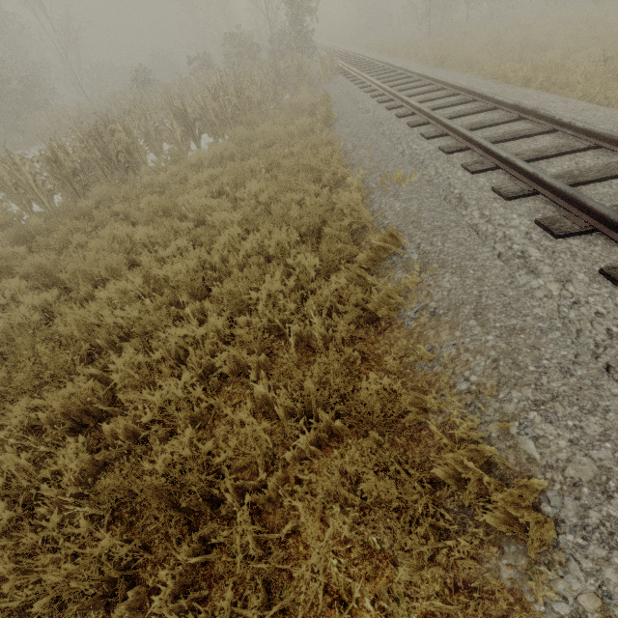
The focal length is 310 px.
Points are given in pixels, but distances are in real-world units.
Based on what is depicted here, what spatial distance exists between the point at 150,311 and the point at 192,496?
8.54 ft

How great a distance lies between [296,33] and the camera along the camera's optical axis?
19.4 meters

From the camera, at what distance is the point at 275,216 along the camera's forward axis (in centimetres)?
555

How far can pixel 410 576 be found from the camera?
213cm

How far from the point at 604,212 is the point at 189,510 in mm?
5110

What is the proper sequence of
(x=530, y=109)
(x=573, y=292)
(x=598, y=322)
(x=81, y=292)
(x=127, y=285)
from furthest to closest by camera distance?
1. (x=530, y=109)
2. (x=81, y=292)
3. (x=127, y=285)
4. (x=573, y=292)
5. (x=598, y=322)

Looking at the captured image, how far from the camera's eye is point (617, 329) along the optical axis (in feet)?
8.46

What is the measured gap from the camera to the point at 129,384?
138 inches

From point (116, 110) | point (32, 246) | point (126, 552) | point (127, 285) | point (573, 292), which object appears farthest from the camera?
point (116, 110)

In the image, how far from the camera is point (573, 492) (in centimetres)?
196

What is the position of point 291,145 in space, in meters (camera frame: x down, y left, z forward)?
(-4.94, 0.54, 9.33)

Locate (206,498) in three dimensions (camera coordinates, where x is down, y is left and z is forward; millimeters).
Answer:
(1645, 892, 2680)

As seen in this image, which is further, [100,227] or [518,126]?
[100,227]

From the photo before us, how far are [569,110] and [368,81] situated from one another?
7951 millimetres

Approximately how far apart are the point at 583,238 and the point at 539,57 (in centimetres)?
1261

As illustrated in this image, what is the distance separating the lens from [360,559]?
7.52 ft

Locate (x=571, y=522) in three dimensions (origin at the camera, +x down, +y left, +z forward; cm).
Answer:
(131, -160, 189)

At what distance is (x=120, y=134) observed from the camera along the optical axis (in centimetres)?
967

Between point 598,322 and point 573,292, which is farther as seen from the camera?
point 573,292

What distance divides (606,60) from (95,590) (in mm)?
14950

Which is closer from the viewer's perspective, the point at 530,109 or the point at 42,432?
the point at 42,432

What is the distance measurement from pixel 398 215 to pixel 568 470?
3.81 metres

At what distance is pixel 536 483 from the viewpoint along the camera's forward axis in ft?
6.64
